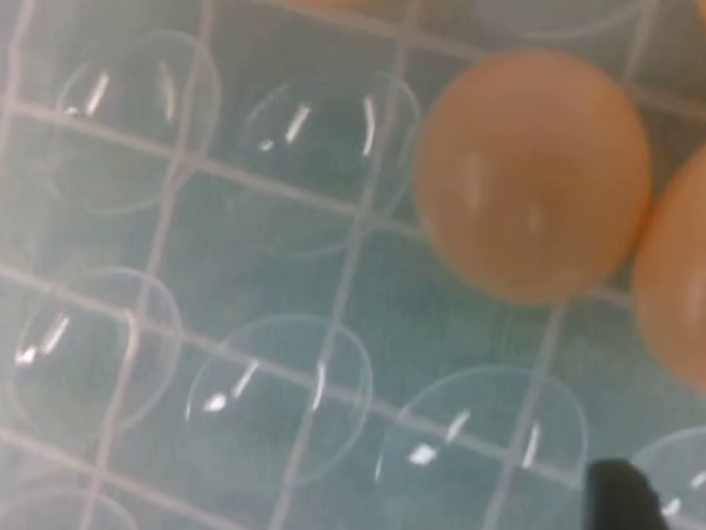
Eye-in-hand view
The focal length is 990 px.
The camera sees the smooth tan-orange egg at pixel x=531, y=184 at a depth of 0.17 m.
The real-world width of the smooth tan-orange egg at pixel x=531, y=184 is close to 0.04 m.
